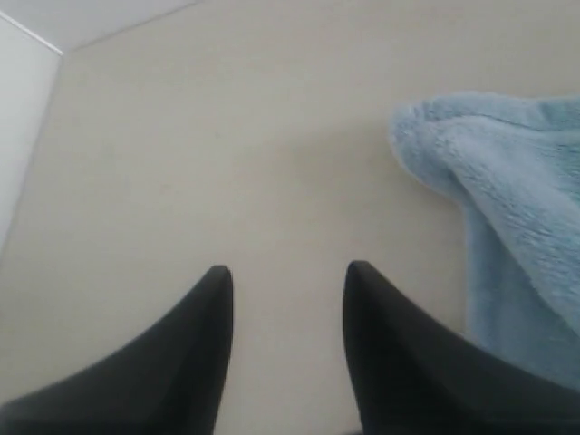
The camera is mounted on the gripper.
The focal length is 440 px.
Query: If I'm looking through this camera, how far away is the spot at (280, 30)? Measure in inches.
Result: 15.1 in
Query: Quick sanity check: the spot at (403, 227) more than 8 in out from the camera? Write 1 for yes and 0 for no.
Result: 1
Query: What's the distance to the spot at (496, 195) from the camera position? Measure in inches.
Result: 9.9 in
Query: What is the depth value of the spot at (101, 175)? Measure in inches.
Result: 17.0 in
Query: Find out if the spot at (342, 20) is farther than 7 in from the camera
Write 1 for yes and 0 for no.
Result: 1
Query: Depth of the spot at (161, 137) from the viewer? Measure in inches.
Result: 16.2 in
Query: Depth to the spot at (369, 405), please. Measure in inches.
Result: 3.8 in
